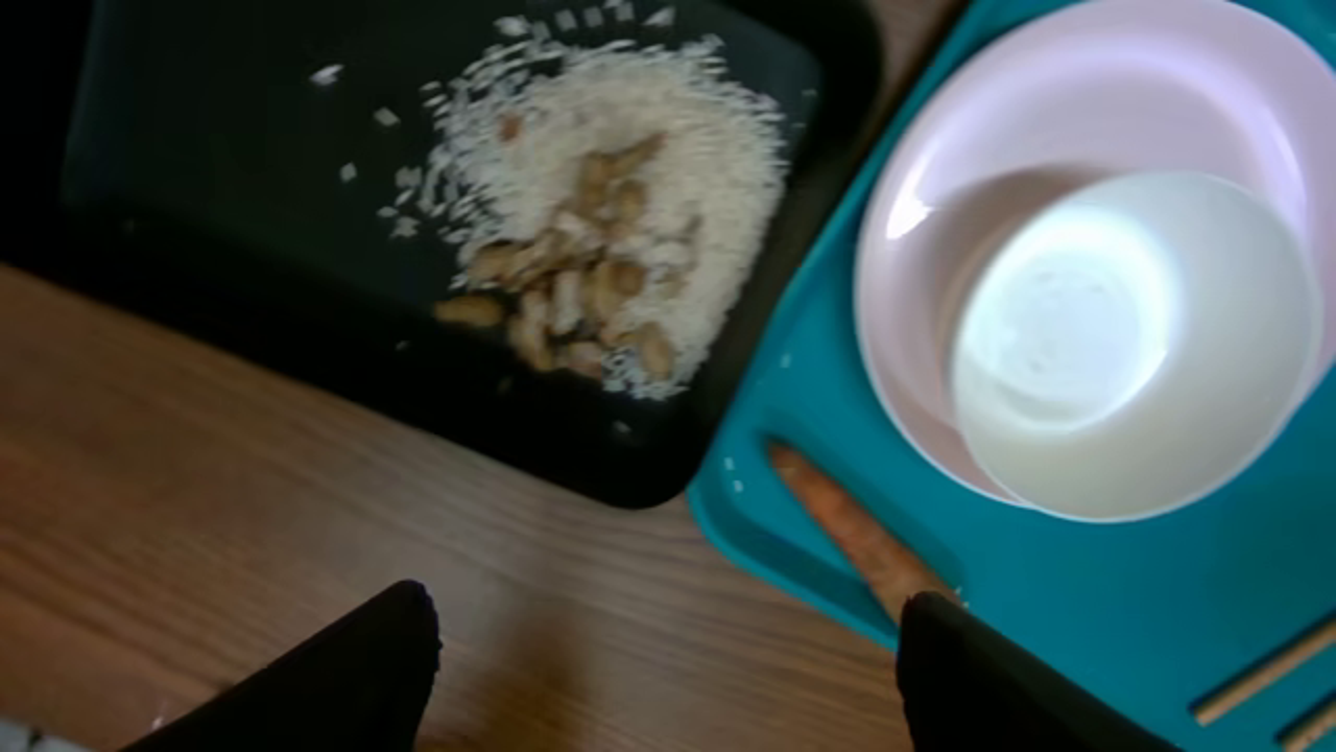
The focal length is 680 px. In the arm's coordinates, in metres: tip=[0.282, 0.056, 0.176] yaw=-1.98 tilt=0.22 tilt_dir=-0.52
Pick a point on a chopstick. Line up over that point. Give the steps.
Chopstick: at (1226, 698)
Where the gripper would land: (656, 361)
Offset right in the image ≈ 0.268 m
Offset up in the image ≈ -0.160 m
Image right, in the arm's axes = (cos(yaw), sin(yaw)) = (cos(-1.98), sin(-1.98)) = (-0.398, -0.917)
Image up, in the arm's axes = (-sin(yaw), cos(yaw)) = (0.917, -0.398)
Move = offset right × image right + offset up × image up = 0.268 × (-0.398, -0.917) + (-0.160) × (0.917, -0.398) = (-0.253, -0.182) m
New position = tip + move = (0.282, 0.056) + (-0.253, -0.182) = (0.029, -0.126) m
Distance to move = √((-0.253)² + (-0.182)²) = 0.312 m
Lined up already (within 0.02 m)? 0.312 ≥ 0.02, so no
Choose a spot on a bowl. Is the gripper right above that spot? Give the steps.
Bowl: at (1138, 343)
Where the gripper would land: (656, 361)
Offset right in the image ≈ 0.194 m
Offset up in the image ≈ 0.009 m
Image right, in the arm's axes = (cos(yaw), sin(yaw)) = (cos(-1.98), sin(-1.98)) = (-0.398, -0.917)
Image up, in the arm's axes = (-sin(yaw), cos(yaw)) = (0.917, -0.398)
Move = offset right × image right + offset up × image up = 0.194 × (-0.398, -0.917) + 0.009 × (0.917, -0.398) = (-0.069, -0.181) m
New position = tip + move = (0.282, 0.056) + (-0.069, -0.181) = (0.213, -0.125) m
Distance to move = √((-0.069)² + (-0.181)²) = 0.194 m
Lined up (within 0.02 m)? 0.194 ≥ 0.02, so no
